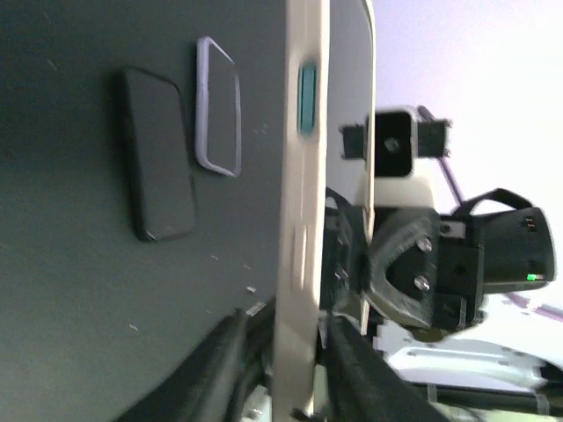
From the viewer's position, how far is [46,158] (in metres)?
0.223

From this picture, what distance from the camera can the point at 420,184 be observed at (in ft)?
0.700

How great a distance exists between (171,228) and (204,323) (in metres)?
0.118

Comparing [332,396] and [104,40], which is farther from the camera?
[104,40]

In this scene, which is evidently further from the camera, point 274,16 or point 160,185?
point 274,16

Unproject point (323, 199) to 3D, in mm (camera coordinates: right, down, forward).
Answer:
(10, -4, 86)

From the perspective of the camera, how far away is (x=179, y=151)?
1.095 ft

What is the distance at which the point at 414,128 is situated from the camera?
0.659 feet

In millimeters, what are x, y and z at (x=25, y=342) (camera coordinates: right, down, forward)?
(-153, 76, 203)

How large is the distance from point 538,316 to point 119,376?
0.398 metres

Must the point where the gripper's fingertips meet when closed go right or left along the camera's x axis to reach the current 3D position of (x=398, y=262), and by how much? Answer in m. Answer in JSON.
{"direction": "right", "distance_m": 0.063}

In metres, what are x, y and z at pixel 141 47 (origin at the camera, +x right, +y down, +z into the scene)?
(-0.128, -0.151, 0.311)

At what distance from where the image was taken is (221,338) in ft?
0.249

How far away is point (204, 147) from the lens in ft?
1.228

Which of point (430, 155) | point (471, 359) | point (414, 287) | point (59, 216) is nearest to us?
point (414, 287)

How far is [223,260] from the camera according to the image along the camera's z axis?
41.1 cm

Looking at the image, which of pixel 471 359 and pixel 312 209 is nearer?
pixel 312 209

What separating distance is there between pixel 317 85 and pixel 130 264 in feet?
0.810

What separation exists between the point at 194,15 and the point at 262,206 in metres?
0.262

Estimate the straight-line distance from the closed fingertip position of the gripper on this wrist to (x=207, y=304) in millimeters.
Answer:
298

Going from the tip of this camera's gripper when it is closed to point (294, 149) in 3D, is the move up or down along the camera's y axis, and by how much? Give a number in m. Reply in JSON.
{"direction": "up", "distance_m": 0.049}

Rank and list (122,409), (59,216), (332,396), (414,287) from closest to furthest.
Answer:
(332,396), (414,287), (59,216), (122,409)

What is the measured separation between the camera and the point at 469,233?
20.4cm

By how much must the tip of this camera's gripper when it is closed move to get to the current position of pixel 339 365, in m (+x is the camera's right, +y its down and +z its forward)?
(0.011, -0.002, -0.026)

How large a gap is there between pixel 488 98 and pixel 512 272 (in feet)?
1.855

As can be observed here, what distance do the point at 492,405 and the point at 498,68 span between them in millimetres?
684

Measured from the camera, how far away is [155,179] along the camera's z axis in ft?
0.978
